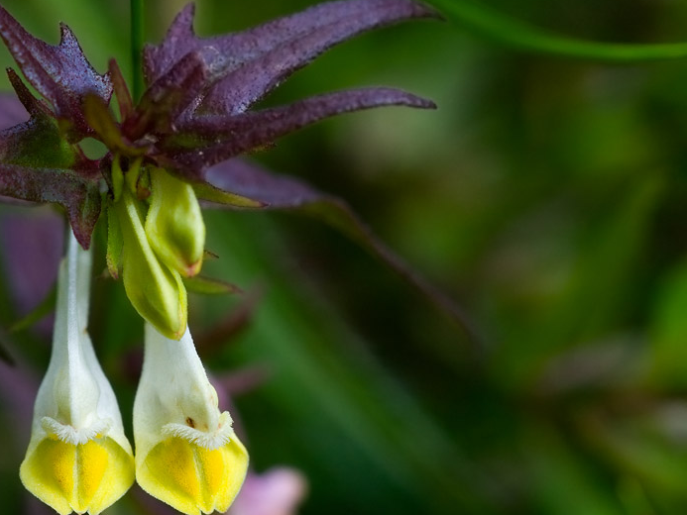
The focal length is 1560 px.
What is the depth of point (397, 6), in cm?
10.7
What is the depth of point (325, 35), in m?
0.10
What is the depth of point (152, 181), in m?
0.10
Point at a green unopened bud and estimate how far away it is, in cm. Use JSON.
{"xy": [149, 273], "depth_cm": 9.3}
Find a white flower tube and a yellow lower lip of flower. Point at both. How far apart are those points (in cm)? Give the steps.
White flower tube: pixel (77, 411), depth ≈ 9.6 cm
Yellow lower lip of flower: pixel (78, 474), depth ≈ 9.6 cm
Difference in the image plane ≈ 0.4 cm
Depth difference = 9.6 − 9.6 = 0.0 cm
Distance = √(difference in the image plane² + depth difference²) = √(0.4² + 0.0²) = 0.4 cm
